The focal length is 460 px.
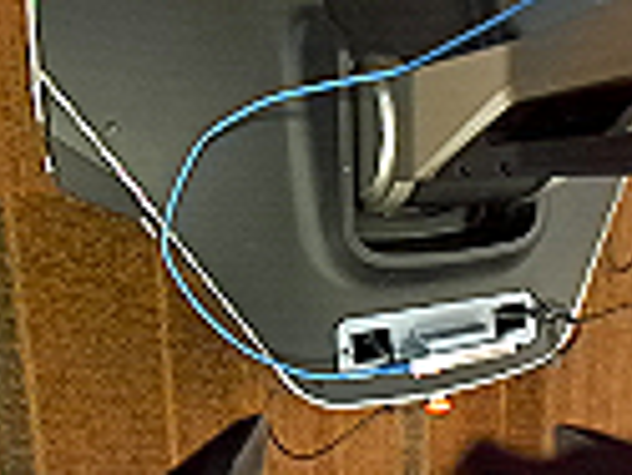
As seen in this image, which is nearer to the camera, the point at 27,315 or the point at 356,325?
the point at 356,325

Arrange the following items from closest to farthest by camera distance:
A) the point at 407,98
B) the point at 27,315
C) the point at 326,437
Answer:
the point at 407,98, the point at 27,315, the point at 326,437

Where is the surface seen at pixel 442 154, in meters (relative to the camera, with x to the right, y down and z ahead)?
(0.083, -0.055, 0.298)

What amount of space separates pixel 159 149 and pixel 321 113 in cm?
13.1

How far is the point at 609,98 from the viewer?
0.226m

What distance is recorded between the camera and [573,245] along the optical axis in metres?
0.494

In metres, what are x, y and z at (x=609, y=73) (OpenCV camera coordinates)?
(0.128, -0.072, 0.196)

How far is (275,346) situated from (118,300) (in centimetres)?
36.8

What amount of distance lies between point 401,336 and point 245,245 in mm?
172

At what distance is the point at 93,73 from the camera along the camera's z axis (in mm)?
355

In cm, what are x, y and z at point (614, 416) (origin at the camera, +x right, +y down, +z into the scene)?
(66.9, 40.3, 100.3)

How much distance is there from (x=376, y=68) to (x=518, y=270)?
0.867ft

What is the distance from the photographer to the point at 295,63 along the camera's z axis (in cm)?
39.0

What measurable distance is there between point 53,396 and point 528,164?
27.36 inches

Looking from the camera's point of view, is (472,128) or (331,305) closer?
(472,128)

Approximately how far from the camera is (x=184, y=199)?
14.51 inches

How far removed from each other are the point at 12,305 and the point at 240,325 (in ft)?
1.389

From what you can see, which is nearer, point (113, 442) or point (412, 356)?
point (412, 356)

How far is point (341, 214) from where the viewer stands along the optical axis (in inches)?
14.81

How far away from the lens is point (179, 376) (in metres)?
0.710

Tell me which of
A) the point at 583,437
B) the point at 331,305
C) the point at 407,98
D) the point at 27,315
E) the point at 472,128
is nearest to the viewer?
the point at 583,437

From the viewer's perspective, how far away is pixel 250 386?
74.3 centimetres

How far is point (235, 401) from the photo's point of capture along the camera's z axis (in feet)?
2.424
